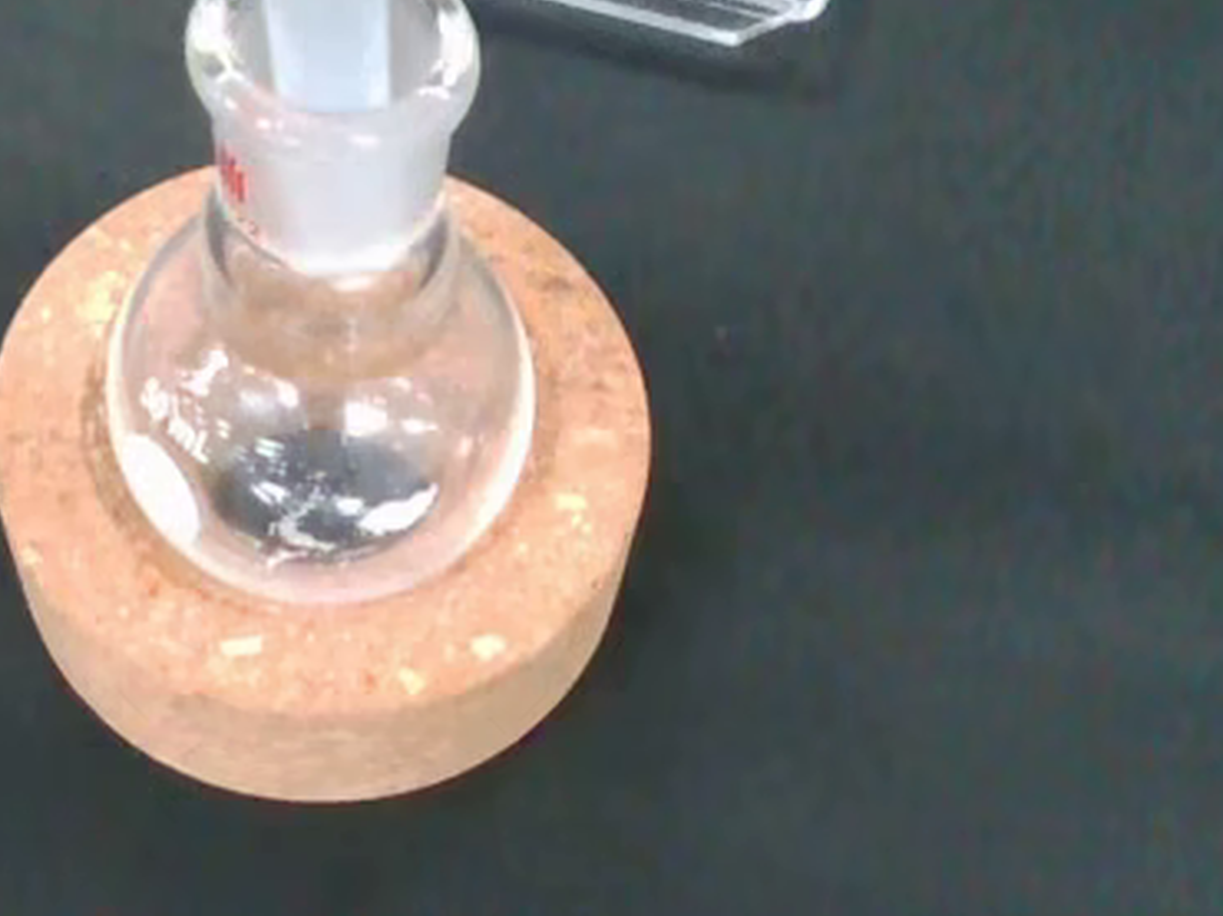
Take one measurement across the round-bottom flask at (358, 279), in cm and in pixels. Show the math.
Actual span ≈ 3.9 cm
Edges: (140, 279), (494, 279)
Span in the image = 494 - 140 = 354 px
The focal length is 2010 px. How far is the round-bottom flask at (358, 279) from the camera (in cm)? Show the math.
Distance = focal length × actual span / span in the image = 2010 × 3.9 / 354 = 22.1 cm
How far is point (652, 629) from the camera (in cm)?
26.4
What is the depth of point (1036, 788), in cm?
26.0
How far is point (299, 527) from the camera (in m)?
0.225
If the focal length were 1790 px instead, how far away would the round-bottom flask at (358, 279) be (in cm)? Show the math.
Distance = focal length × actual span / span in the image = 1790 × 3.9 / 354 = 19.7 cm
